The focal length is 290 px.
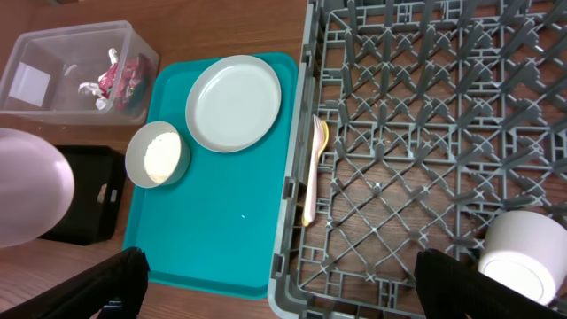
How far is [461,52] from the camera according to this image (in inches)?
16.13

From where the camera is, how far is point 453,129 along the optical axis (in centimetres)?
39.8

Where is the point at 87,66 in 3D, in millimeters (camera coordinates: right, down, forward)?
(-463, -217, 680)

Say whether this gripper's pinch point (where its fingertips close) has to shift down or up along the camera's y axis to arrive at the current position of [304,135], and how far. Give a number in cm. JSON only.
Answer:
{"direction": "up", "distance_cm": 6.7}

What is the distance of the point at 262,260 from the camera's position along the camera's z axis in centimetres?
44.7

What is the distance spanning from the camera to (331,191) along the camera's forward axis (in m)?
0.432

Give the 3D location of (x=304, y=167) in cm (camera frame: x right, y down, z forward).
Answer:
(3.3, 1.3, 40.6)

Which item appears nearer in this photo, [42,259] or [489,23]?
[489,23]

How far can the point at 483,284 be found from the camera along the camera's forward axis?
66 mm

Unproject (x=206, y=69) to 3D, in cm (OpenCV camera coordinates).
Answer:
(-14.8, -17.6, 57.1)

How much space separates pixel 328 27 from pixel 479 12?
228 mm

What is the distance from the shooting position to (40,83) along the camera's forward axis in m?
0.662

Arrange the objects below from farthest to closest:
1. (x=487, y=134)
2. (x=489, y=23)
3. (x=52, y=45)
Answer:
1. (x=52, y=45)
2. (x=489, y=23)
3. (x=487, y=134)

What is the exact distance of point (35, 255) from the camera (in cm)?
59.3

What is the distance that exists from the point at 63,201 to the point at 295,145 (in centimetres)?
43.2

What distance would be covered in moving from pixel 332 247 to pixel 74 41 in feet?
2.192

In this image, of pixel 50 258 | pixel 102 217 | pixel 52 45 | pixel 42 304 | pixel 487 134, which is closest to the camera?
pixel 42 304

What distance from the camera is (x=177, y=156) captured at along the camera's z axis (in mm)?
526

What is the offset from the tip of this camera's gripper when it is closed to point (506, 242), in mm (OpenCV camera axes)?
(221, 48, 184)

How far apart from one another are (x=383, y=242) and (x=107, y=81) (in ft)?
1.873

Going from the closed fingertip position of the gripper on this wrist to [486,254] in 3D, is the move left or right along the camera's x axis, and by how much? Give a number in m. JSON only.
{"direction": "right", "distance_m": 0.203}

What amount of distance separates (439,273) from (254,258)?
0.401 m

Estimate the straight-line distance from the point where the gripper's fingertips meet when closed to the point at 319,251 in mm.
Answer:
343

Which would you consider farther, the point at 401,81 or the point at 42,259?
the point at 42,259

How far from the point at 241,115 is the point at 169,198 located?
0.200 metres

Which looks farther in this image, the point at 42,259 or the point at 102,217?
the point at 42,259

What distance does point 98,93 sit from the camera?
0.597m
